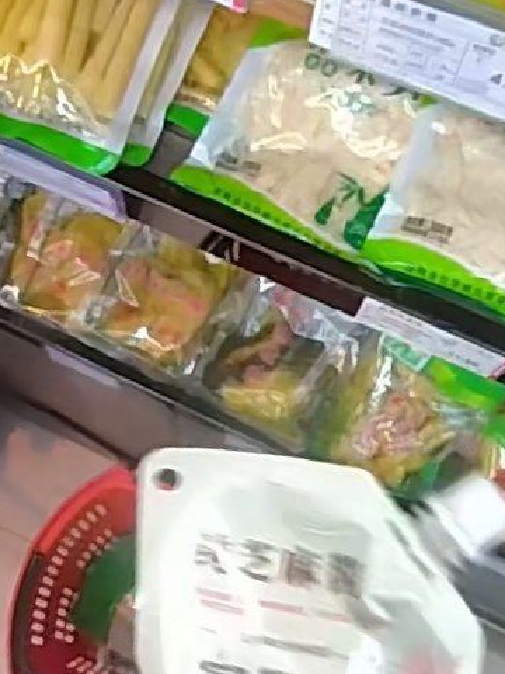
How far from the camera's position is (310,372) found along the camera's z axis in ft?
3.205

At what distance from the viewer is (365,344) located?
0.973 meters

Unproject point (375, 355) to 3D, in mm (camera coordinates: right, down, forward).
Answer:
(133, 20, 935)

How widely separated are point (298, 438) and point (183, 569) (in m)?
0.725

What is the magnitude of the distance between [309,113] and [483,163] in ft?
0.381

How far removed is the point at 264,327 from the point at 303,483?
75.4cm

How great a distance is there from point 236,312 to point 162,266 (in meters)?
0.106

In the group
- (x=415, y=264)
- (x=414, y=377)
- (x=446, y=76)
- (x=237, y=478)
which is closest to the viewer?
(x=237, y=478)

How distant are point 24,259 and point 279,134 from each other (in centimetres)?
55.1

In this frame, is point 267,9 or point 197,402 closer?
point 267,9

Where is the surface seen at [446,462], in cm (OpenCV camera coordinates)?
(21.1, 13.6, 95.1)

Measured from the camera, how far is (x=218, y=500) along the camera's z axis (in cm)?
26.5

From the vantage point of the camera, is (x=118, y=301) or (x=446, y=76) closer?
(x=446, y=76)

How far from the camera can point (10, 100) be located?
548 millimetres

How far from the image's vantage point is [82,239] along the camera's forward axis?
101.6cm

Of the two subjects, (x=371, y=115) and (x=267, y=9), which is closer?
(x=267, y=9)

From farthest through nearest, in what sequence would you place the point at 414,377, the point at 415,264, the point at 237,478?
the point at 414,377 → the point at 415,264 → the point at 237,478

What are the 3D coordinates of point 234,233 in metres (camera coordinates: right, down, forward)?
(-0.011, -0.067, 0.543)

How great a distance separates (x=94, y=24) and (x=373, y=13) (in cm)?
29.2

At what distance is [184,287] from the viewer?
39.25 inches

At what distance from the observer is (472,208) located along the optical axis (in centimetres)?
53.2

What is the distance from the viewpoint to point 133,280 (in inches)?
39.65

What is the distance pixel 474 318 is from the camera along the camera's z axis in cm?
51.1
